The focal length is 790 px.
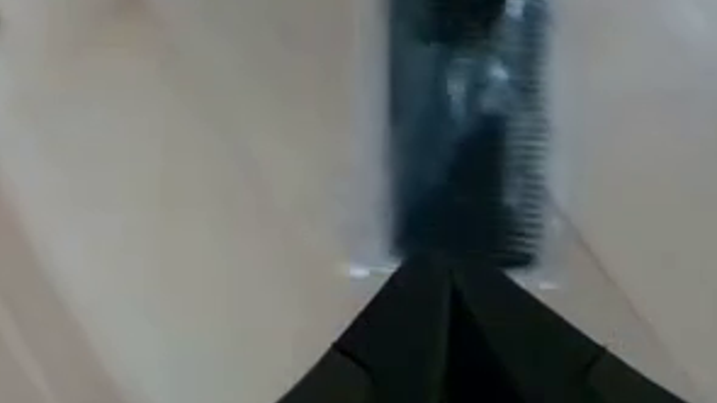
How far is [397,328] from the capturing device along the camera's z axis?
3.16 inches

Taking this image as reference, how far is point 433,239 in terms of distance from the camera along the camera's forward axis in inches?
5.57

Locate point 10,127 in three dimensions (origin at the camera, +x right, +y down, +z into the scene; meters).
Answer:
(-0.075, -0.016, 0.171)

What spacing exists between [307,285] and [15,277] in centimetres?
6.7

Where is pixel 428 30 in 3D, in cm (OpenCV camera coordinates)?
(1.3, -3.1, 14.0)

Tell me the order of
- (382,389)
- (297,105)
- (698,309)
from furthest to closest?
1. (297,105)
2. (698,309)
3. (382,389)

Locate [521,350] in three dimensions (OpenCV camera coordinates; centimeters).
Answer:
(1.5, 1.4, 7.6)

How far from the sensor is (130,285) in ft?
0.533

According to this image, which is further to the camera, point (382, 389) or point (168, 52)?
point (168, 52)

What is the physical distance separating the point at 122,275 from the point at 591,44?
102 millimetres

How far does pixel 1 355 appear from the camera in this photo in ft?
0.564

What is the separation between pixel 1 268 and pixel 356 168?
8.3cm

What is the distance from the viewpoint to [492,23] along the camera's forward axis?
0.137 m

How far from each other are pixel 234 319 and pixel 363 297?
2.7cm

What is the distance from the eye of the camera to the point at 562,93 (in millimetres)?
137

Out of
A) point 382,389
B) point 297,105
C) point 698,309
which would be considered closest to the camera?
point 382,389

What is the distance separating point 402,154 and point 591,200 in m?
0.034

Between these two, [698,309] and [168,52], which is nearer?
[698,309]

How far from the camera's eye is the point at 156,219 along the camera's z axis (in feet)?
0.527

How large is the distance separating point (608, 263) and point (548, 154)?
2.1 cm

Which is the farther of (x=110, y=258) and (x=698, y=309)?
(x=110, y=258)

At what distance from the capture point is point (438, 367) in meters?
0.073

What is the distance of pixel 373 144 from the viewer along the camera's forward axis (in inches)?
5.79
